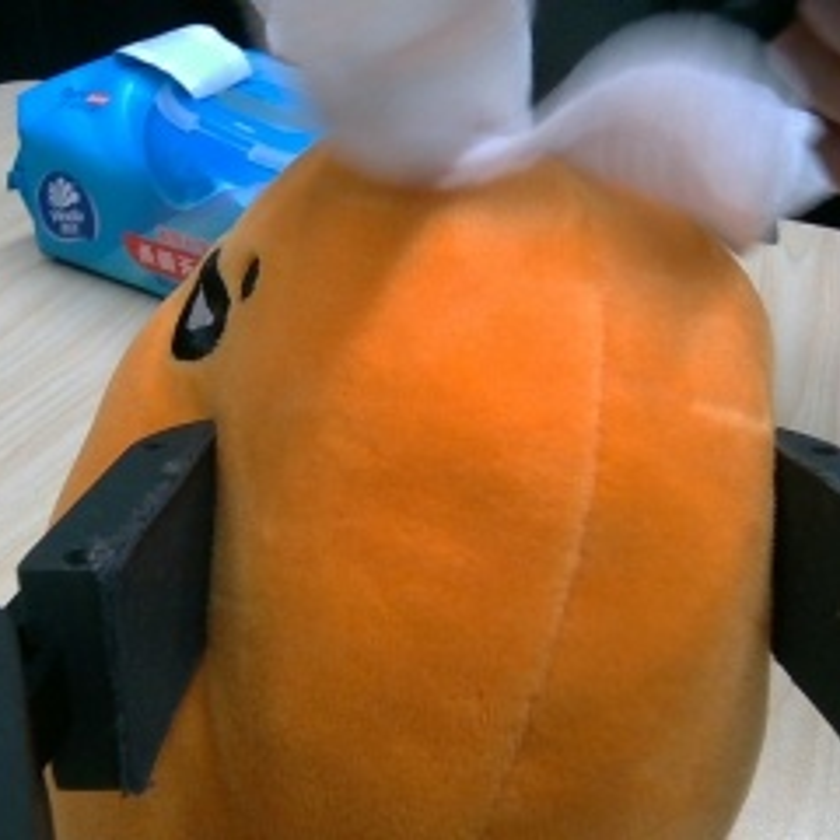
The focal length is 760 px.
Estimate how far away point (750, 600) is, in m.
0.08
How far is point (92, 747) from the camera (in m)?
0.07
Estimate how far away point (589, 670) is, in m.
0.07
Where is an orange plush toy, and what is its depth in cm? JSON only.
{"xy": [463, 341], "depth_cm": 7.3}
